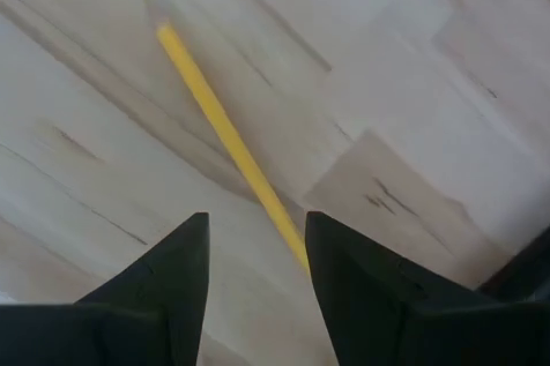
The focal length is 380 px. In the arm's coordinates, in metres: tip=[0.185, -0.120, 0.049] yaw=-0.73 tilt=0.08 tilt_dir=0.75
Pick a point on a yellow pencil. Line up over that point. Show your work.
Yellow pencil: at (220, 133)
Spot straight below the gripper: (244, 164)
Gap right in the picture ≈ -0.011 m
Gap up in the picture ≈ 0.014 m
Picture right, in the arm's axes = (cos(yaw), sin(yaw)) = (cos(-0.73), sin(-0.73)) = (0.745, -0.667)
Picture up, in the arm's axes = (-sin(yaw), cos(yaw)) = (0.667, 0.745)
Move = gap right × picture right + gap up × picture up = -0.011 × (0.745, -0.667) + 0.014 × (0.667, 0.745) = (0.001, 0.018) m
Goal = tip + move = (0.185, -0.120) + (0.001, 0.018) = (0.186, -0.102) m
Distance to move = √(0.001² + 0.018²) = 0.018 m
Lined up before the move (within 0.02 m)? 0.018 < 0.02, so yes
